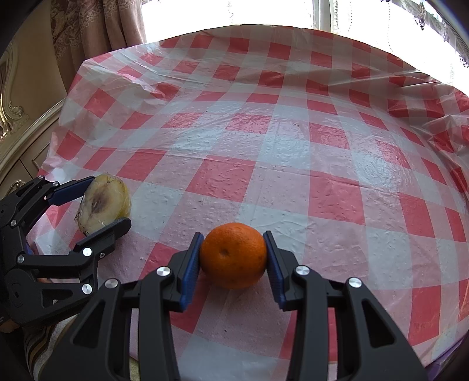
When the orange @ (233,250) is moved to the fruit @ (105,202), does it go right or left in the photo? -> left
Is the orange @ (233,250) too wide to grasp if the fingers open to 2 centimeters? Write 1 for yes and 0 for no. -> 1
